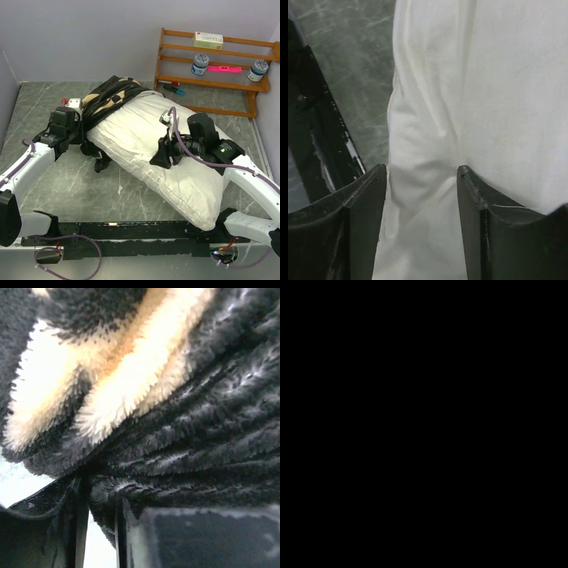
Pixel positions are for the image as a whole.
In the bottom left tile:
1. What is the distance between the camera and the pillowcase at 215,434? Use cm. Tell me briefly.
The depth is 8.4 centimeters.
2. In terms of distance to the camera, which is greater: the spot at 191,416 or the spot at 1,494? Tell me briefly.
The farther one is the spot at 1,494.
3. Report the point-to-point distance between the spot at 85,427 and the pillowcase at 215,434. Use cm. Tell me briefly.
That's roughly 4.3 centimeters.
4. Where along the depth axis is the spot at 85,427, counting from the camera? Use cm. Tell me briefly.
It's roughly 8.5 centimeters from the lens.
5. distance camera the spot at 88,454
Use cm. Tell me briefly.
Around 8.9 centimeters.
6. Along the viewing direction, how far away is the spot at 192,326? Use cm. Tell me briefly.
7.1 centimeters.
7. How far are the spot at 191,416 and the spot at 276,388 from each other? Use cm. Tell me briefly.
Just about 2.4 centimeters.
